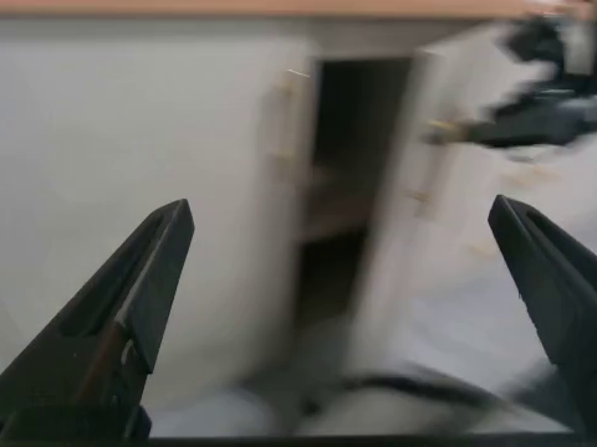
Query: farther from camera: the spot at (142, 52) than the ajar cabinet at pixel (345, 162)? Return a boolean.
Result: false
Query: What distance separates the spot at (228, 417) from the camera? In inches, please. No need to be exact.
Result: 32 inches
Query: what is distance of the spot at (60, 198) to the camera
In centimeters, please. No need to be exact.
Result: 42 centimeters
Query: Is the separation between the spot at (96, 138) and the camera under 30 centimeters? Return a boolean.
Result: false
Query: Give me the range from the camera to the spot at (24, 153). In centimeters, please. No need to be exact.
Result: 38 centimeters
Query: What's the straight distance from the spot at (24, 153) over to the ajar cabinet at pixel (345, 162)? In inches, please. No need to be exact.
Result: 15 inches
